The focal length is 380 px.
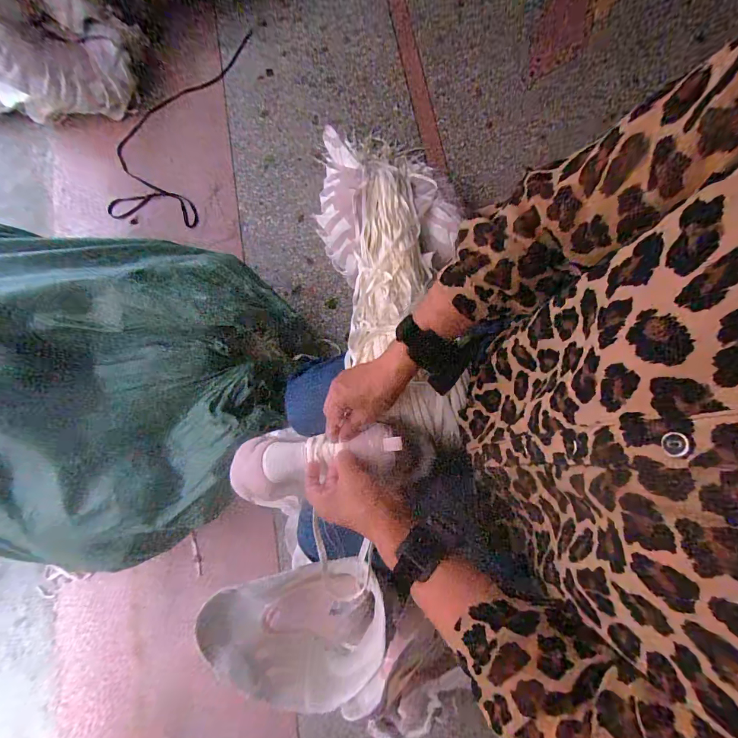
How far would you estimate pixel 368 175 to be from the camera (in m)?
0.880

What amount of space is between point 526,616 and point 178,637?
2.875ft

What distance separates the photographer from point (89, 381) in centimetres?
70.1

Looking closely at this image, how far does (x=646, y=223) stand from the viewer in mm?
239

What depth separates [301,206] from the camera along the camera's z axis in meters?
1.097

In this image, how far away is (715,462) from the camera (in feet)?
0.553

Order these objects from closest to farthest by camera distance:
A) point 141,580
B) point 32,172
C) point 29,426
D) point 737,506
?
point 737,506, point 29,426, point 141,580, point 32,172

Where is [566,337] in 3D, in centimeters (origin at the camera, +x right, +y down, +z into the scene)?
(14.9, -2.4, 28.6)

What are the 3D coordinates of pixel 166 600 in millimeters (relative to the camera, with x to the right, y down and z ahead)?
(-463, 529, 863)

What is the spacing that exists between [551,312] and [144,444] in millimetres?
725

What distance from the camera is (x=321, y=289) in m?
1.007

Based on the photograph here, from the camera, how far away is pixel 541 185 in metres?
0.297

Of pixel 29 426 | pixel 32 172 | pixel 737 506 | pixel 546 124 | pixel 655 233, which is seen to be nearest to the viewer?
pixel 737 506

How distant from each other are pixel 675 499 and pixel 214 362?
0.750m

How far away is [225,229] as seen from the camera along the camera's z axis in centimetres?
110.3

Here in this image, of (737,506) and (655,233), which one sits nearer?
(737,506)

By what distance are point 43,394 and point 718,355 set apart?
892 mm

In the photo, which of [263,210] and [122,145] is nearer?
[263,210]

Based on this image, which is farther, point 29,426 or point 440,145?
point 440,145

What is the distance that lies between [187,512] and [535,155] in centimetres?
127.9

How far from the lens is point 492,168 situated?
3.623ft

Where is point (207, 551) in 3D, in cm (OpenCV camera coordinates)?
(-38.3, 43.4, 89.9)

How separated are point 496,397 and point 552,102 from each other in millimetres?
1084
